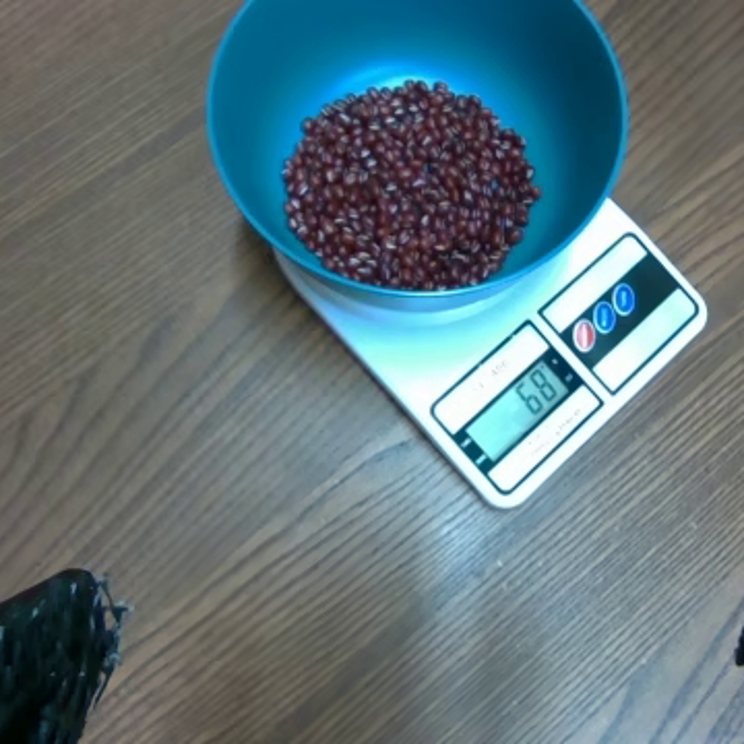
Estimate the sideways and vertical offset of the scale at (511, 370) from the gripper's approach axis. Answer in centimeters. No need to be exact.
right by 4, down by 7
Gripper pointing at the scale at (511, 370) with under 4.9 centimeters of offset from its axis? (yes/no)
No.
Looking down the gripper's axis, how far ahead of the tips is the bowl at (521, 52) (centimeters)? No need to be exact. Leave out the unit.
28
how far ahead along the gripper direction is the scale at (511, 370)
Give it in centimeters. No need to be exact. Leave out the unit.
22
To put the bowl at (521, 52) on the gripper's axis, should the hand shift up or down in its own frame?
up
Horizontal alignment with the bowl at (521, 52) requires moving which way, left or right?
right
